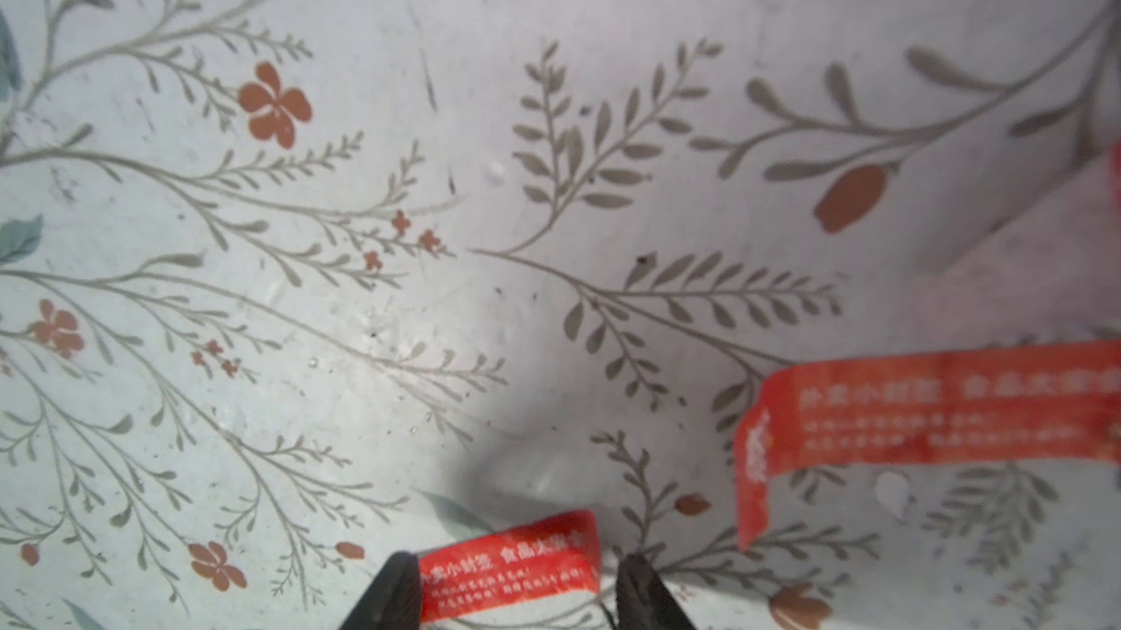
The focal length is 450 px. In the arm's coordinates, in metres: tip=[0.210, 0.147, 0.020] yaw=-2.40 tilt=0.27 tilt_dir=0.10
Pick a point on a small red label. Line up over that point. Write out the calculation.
Small red label: at (505, 576)
Spot straight below the gripper: (530, 540)
Error right in the picture ≈ -0.007 m
Error up in the picture ≈ -0.012 m
Picture right, in the arm's axes = (cos(yaw), sin(yaw)) = (cos(-2.40), sin(-2.40)) = (-0.737, -0.675)
Picture up, in the arm's axes = (-sin(yaw), cos(yaw)) = (0.675, -0.737)
Move = error right × picture right + error up × picture up = -0.007 × (-0.737, -0.675) + (-0.012) × (0.675, -0.737) = (-0.003, 0.014) m
New position = tip + move = (0.210, 0.147) + (-0.003, 0.014) = (0.207, 0.161) m
Distance to move = √((-0.003)² + 0.014²) = 0.014 m
Lined up already (within 0.02 m)? 0.014 < 0.02, so yes
